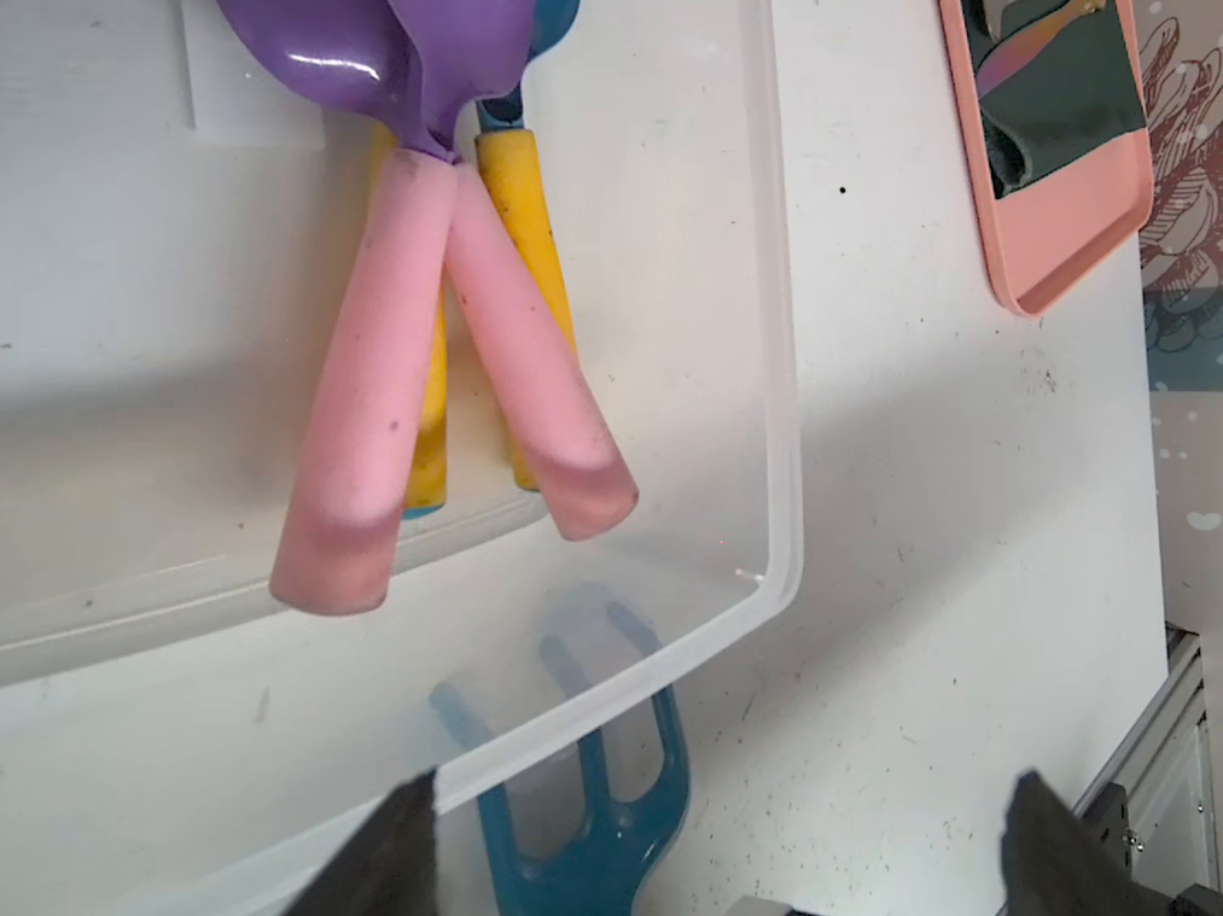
Next: the pink tray or the pink handle at (337, 552), which is closer to the camera?
[A] the pink tray [B] the pink handle
=> B
What's the grasp width for the pink handle at (337, 552)?
[A] 1 inch [B] 4 inches [C] 2 inches
=> A
